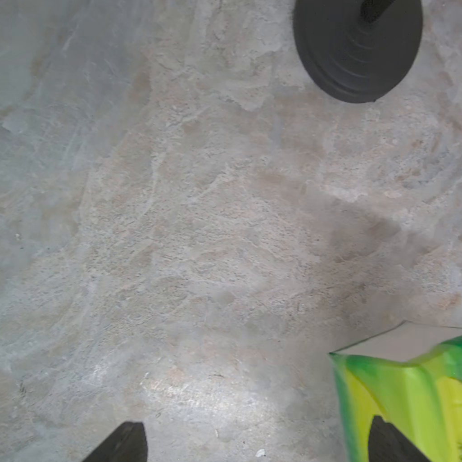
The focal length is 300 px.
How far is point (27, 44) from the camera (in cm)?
21.9
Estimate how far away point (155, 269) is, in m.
0.25
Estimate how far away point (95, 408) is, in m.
0.25
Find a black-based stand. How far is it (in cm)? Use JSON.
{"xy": [356, 20], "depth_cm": 24.1}
